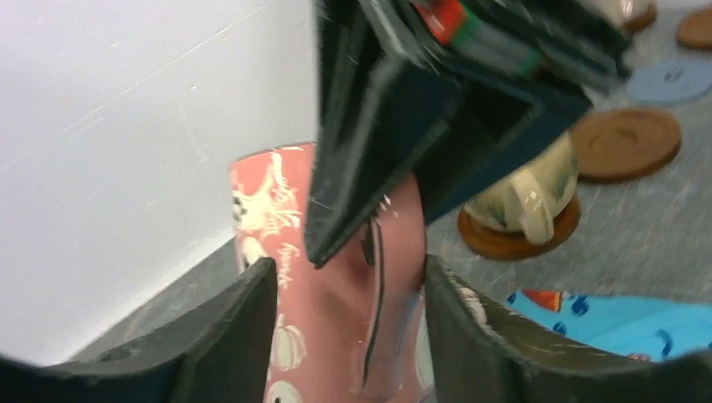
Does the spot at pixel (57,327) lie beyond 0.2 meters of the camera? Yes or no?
Yes
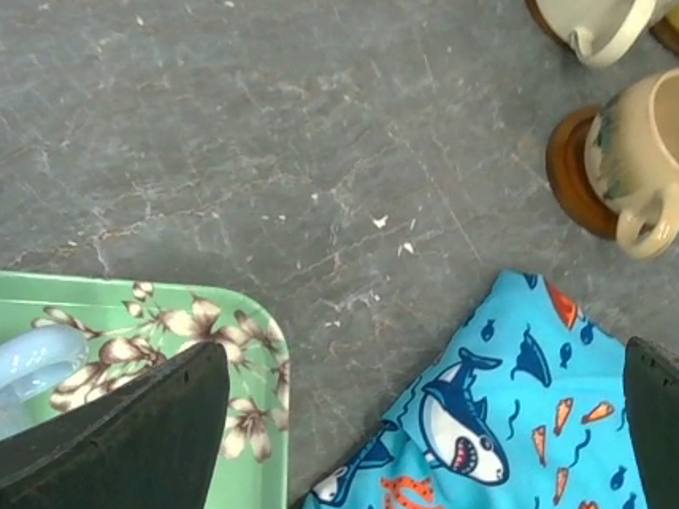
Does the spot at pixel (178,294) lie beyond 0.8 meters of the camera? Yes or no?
No
